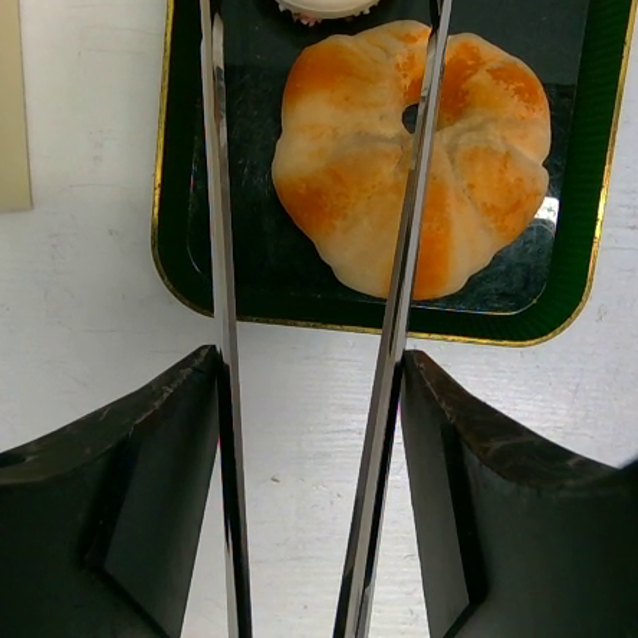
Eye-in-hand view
Q: State the lateral offset of the golden segmented bun at (x=339, y=167) with respect to the gripper tips.
A: Right by 0.8 centimeters
Q: How far does the tray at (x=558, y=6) sit to either side of the jaws?
A: Right by 10.1 centimeters
Q: How much more forward travel do the fingers need to be level with the golden segmented bun at (x=339, y=167)?
A: 8.2 centimeters
